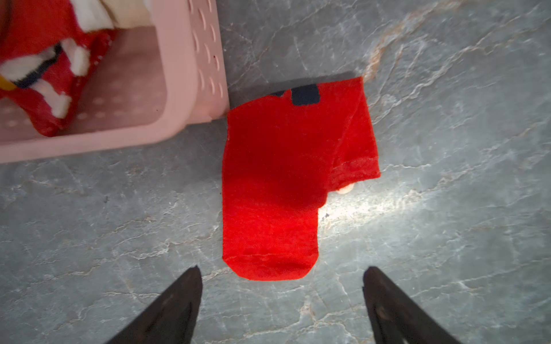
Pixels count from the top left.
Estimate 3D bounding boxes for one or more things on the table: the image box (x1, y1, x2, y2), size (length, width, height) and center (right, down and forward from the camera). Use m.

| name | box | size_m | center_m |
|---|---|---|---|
| red sock | [222, 78, 380, 281] | [0.148, 0.110, 0.018] | [0.016, 0.014, 0.147] |

